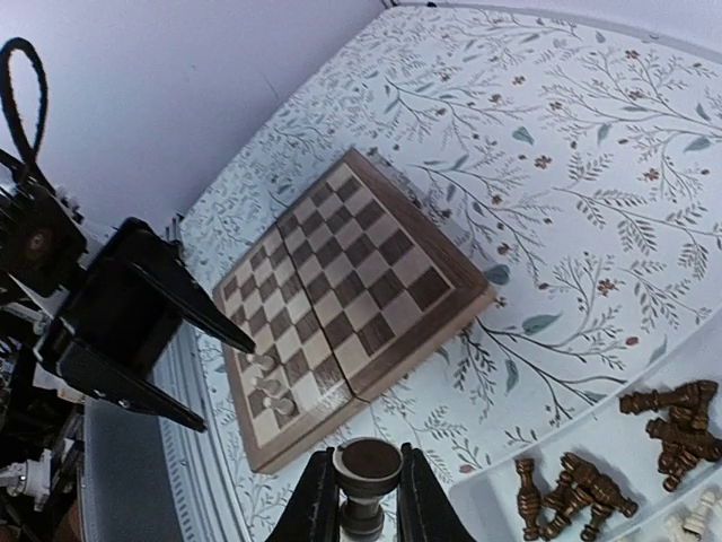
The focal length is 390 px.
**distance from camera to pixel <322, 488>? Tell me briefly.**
Somewhere near 73 millimeters.

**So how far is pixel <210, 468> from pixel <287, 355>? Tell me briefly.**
Approximately 193 millimeters.

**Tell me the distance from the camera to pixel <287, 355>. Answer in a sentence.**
It's 378 millimeters away.

